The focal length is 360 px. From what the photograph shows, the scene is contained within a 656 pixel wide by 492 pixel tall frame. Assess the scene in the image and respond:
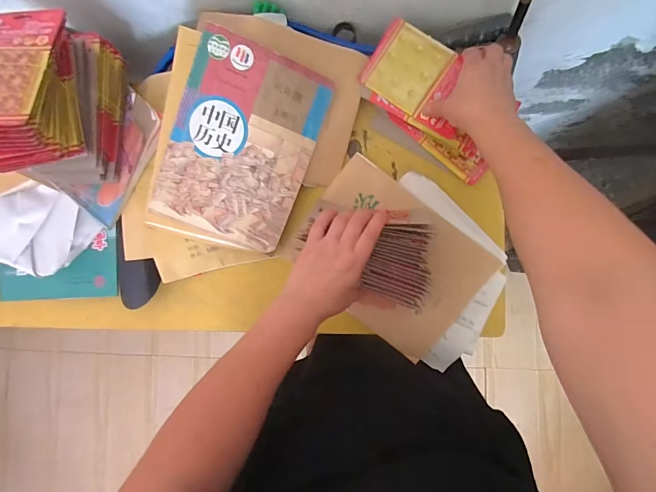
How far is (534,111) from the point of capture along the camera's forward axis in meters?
0.87

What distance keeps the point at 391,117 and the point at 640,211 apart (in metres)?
1.21

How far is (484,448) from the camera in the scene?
42.0 centimetres

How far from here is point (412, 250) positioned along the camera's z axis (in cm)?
44.9

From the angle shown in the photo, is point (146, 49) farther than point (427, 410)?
Yes

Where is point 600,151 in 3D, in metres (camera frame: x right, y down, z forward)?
(0.835, -0.291, 1.125)

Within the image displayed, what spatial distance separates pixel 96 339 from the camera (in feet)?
4.54

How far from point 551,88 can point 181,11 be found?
28.50 inches

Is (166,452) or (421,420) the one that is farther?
(421,420)

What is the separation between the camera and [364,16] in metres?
0.50

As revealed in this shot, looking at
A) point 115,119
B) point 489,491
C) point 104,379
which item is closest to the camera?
point 489,491

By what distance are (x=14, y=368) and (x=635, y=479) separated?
6.217ft

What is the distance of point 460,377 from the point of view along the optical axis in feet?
1.57

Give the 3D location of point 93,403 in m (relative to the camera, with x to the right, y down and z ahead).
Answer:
(-0.912, 0.613, 1.407)

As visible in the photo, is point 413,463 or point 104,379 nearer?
point 413,463

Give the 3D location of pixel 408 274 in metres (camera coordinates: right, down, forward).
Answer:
(0.100, 0.035, 0.451)

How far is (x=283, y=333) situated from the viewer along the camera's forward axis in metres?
0.35

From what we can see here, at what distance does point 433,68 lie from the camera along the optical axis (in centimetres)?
47.5

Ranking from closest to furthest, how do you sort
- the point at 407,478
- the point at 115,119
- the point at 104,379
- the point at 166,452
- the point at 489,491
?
the point at 166,452 → the point at 489,491 → the point at 407,478 → the point at 115,119 → the point at 104,379

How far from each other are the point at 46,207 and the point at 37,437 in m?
1.39

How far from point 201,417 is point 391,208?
36.7 centimetres

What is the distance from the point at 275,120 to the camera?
481 millimetres

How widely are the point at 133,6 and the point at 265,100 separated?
0.23 metres
